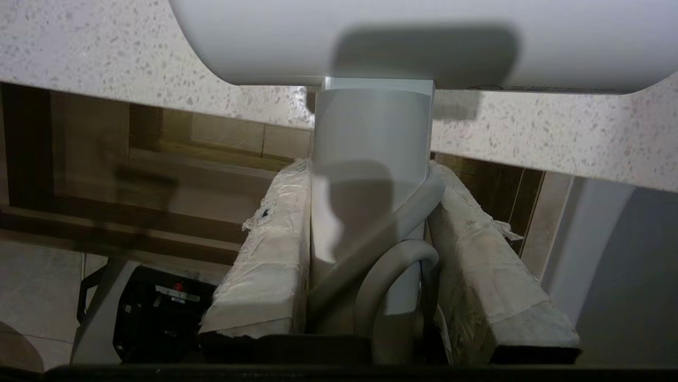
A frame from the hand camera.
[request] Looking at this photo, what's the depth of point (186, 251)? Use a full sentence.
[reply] The distance from the camera to point (186, 251) is 77.3 cm.
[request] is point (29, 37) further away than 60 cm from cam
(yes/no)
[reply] no
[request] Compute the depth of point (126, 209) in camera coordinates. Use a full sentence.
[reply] Relative to the camera, point (126, 209) sits at a depth of 90.5 cm.
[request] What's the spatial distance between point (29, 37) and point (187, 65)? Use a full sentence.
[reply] distance from point (29, 37) to point (187, 65) is roughly 12.3 cm
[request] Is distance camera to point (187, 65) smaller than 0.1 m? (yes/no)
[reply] no
